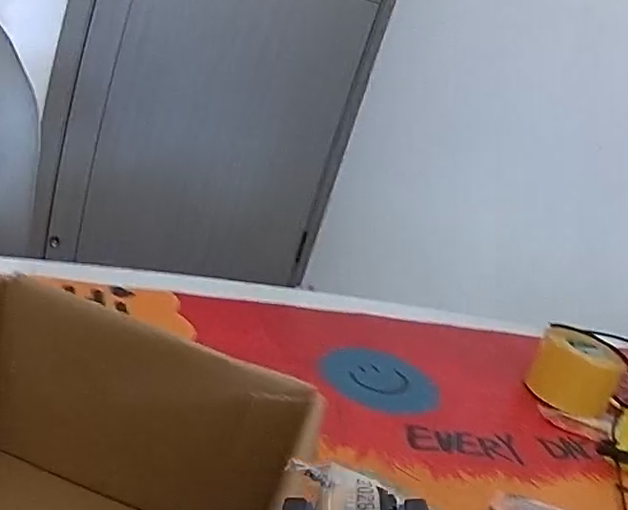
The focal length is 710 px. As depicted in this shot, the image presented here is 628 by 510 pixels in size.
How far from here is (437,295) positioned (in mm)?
1485

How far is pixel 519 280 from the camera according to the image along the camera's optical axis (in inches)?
48.85

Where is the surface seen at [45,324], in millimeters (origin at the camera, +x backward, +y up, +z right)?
(-287, -27, -115)

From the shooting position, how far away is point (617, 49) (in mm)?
1086

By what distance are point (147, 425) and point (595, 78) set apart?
3.509 ft

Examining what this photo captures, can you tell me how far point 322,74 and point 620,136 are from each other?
1.057m

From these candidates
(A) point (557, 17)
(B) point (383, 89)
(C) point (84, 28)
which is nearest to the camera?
(A) point (557, 17)

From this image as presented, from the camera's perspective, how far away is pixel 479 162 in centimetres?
141.0

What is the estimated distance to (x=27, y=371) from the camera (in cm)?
29.5

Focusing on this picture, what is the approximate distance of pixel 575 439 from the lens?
20.00 inches

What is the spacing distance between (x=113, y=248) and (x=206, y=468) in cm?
176.7

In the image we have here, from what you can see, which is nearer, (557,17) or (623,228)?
(623,228)

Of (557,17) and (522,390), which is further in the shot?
(557,17)

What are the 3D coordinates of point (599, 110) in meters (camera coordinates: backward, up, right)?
(-1.106, 0.253, 0.471)

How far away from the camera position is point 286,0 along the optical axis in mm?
1830

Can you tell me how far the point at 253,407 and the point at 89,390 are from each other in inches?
2.90

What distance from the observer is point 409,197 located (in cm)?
166.2

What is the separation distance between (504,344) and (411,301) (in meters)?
0.941

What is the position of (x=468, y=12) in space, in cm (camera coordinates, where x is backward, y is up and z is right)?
(-153.9, 56.3, 34.3)

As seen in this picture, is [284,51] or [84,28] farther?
[284,51]

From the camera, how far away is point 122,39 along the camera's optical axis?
174.1 cm

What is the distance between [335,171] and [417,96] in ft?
1.484

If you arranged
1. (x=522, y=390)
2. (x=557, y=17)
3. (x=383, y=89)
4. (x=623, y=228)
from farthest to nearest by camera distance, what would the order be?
(x=383, y=89) > (x=557, y=17) > (x=623, y=228) > (x=522, y=390)
